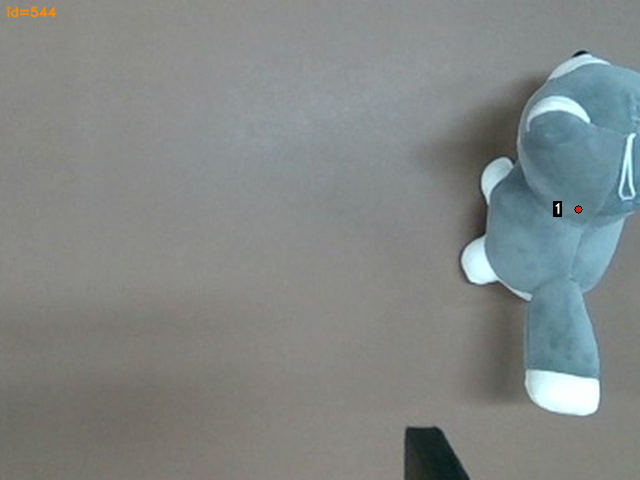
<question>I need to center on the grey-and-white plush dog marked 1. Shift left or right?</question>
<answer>Right</answer>
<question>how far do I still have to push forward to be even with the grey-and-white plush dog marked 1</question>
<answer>Around 14.0 in</answer>
